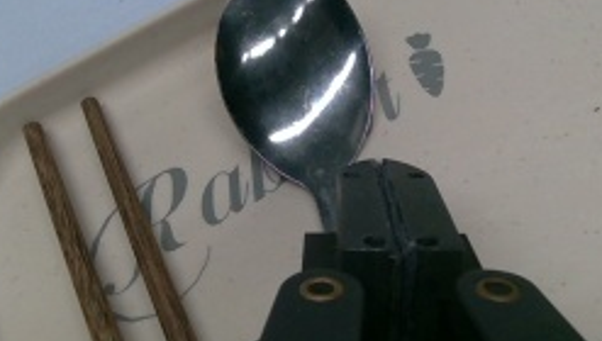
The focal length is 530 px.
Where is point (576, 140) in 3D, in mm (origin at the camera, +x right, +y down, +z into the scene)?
(62, -7, 115)

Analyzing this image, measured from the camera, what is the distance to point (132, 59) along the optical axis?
0.462 feet

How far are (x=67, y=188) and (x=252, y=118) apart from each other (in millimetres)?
50

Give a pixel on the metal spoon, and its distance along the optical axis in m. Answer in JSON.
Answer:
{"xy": [298, 76], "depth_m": 0.118}

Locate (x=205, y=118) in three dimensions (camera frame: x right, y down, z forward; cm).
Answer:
(-2.4, -1.3, 13.4)

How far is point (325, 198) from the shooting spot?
0.110 m

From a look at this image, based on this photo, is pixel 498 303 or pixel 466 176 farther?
pixel 466 176

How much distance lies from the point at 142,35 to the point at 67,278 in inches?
2.50

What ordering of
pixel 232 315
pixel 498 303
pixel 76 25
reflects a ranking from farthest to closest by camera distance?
1. pixel 76 25
2. pixel 232 315
3. pixel 498 303

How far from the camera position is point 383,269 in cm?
7.5

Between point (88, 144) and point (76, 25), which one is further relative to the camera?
point (76, 25)

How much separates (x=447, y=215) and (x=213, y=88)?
0.256 feet

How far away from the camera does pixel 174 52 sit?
143 millimetres

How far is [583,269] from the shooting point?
103 millimetres

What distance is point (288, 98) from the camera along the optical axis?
11.9cm

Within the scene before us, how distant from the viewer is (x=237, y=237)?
118mm

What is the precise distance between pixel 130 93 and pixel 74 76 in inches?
0.56

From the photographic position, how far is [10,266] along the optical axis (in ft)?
0.405
